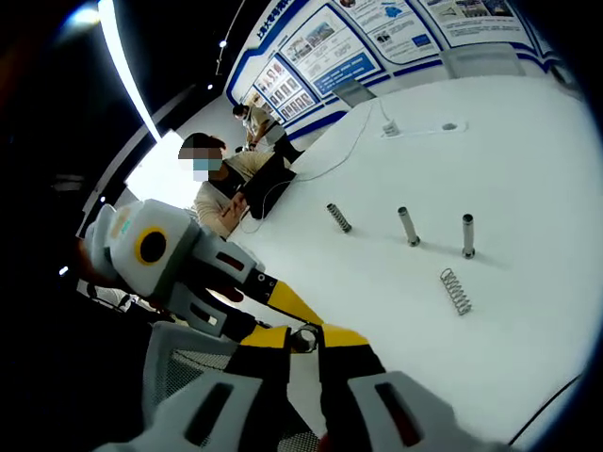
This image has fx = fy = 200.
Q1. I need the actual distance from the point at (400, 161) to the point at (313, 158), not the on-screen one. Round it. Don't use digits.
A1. forty-four centimetres

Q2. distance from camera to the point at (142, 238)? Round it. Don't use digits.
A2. nine centimetres

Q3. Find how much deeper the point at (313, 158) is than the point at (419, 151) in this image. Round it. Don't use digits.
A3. forty centimetres

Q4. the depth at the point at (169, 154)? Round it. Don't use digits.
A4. three hundred twenty-six centimetres

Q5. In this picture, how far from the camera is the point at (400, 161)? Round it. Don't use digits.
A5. thirty-six centimetres

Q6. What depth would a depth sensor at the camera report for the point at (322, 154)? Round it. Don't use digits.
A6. seventy centimetres

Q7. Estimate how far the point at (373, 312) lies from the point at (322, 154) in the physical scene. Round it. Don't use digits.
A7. sixty-three centimetres

